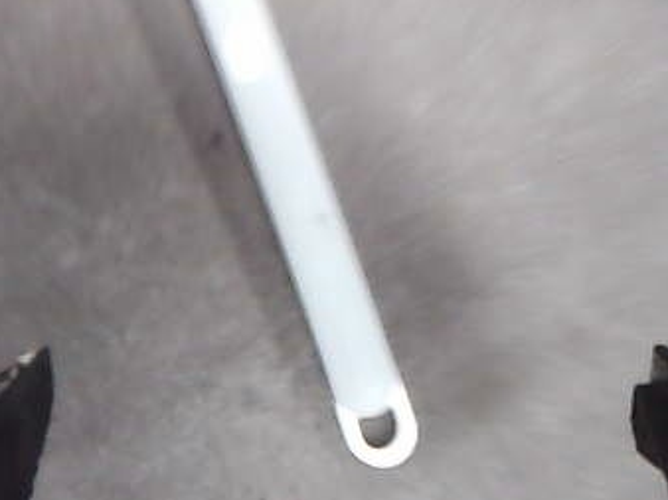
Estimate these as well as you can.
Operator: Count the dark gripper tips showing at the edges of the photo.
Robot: There are two dark gripper tips.
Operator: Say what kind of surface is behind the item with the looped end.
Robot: The long white handle is over a plain grey surface.
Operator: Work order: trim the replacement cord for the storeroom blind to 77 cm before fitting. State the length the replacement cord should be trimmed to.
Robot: 77 cm
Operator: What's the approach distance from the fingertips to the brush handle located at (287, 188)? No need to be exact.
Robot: Roughly 14 centimeters.
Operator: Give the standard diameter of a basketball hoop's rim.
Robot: 18 inches (about 46 cm)
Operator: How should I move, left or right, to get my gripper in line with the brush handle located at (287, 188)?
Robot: Left.
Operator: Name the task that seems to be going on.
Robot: Reaching for a white handle
